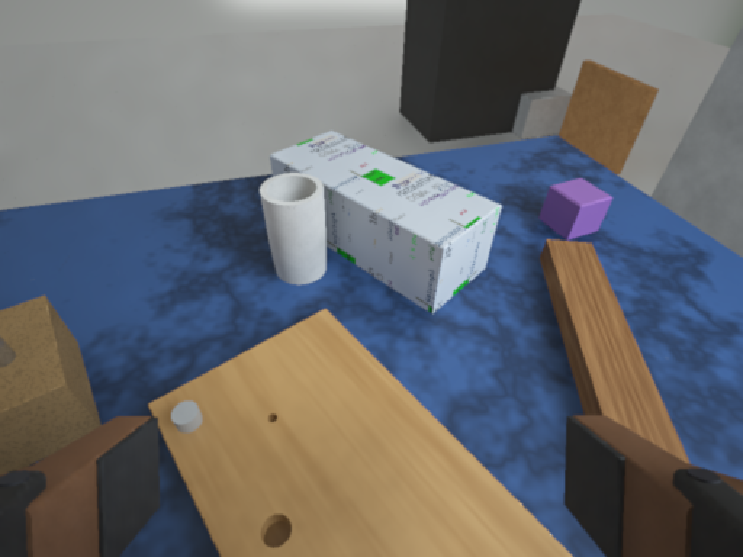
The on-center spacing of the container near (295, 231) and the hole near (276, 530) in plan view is 0.159 metres.
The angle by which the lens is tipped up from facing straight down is 48 deg.
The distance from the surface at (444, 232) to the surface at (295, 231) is 0.082 metres.
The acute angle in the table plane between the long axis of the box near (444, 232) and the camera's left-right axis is 43 deg.
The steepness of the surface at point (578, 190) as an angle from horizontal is 0 deg.
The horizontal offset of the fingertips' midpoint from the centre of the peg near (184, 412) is 0.087 metres.
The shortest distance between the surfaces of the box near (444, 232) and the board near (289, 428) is 0.048 metres.
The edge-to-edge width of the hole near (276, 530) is 0.011 metres.
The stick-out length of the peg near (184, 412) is 0.007 metres.
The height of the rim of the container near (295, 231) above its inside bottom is 0.053 metres.
